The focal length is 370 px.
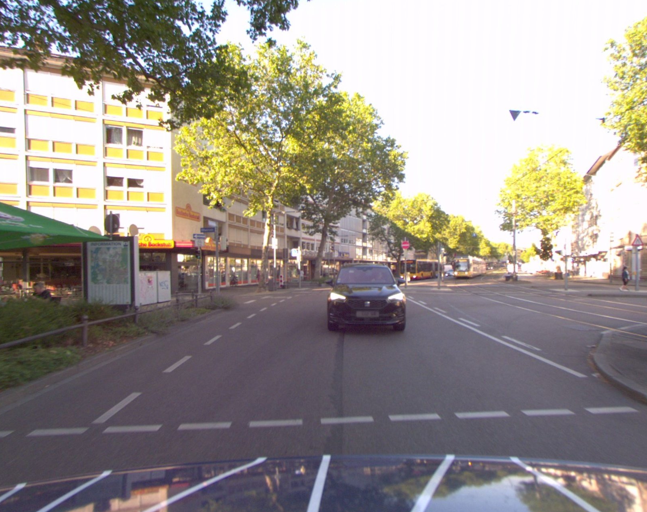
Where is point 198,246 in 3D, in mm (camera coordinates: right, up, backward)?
(-7642, 543, -22524)

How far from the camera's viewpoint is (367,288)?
944cm

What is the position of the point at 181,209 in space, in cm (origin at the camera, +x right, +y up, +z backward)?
(-1033, 330, -2692)

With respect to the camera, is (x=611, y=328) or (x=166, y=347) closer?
(x=166, y=347)

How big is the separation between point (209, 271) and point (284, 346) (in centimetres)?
2497

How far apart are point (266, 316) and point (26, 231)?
7023 millimetres

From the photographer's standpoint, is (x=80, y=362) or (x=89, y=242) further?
(x=89, y=242)

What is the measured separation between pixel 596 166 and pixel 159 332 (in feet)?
201

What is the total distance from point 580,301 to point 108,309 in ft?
64.1

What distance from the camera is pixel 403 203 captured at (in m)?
69.8

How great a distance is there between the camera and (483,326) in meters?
9.91

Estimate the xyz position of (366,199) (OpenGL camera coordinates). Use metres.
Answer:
(5.22, 6.83, -44.87)

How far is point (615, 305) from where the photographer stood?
15416 millimetres

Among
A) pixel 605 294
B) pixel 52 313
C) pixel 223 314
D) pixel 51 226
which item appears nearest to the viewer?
pixel 52 313

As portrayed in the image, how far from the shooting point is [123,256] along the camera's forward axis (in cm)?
984

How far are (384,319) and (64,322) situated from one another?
6665 mm

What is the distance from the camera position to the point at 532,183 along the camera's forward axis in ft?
160

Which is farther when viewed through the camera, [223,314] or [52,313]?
[223,314]

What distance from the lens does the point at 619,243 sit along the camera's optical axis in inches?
1621

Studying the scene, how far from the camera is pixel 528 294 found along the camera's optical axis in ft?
70.4

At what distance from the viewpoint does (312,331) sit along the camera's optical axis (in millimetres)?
9382

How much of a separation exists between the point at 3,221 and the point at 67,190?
1859cm

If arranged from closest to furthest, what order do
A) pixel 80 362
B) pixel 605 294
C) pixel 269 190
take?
pixel 80 362, pixel 605 294, pixel 269 190
